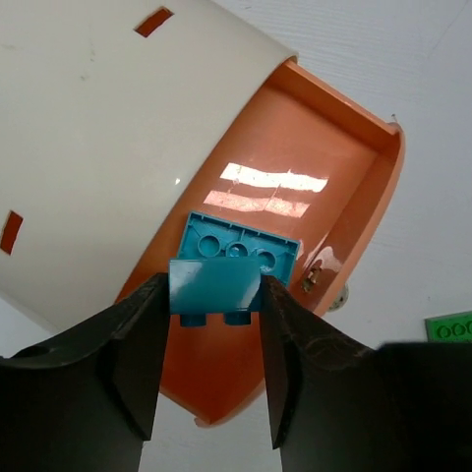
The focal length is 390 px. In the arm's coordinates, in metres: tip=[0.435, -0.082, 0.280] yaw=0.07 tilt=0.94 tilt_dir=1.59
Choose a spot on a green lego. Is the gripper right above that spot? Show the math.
Green lego: at (469, 326)
Spot straight below the gripper: (213, 283)
Error right in the picture ≈ 0.276 m
Error up in the picture ≈ -0.062 m
Picture right, in the arm's axes = (cos(yaw), sin(yaw)) = (cos(0.07), sin(0.07)) = (0.998, 0.070)
Picture up, in the arm's axes = (-sin(yaw), cos(yaw)) = (-0.070, 0.998)
Move = error right · picture right + error up · picture up = 0.276 · (0.998, 0.070) + (-0.062) · (-0.070, 0.998) = (0.280, -0.043) m
New position = tip + move = (0.435, -0.082) + (0.280, -0.043) = (0.715, -0.125) m
Distance to move = √(0.280² + (-0.043)²) = 0.283 m
Lined up (within 0.02 m)? 0.283 ≥ 0.02, so no
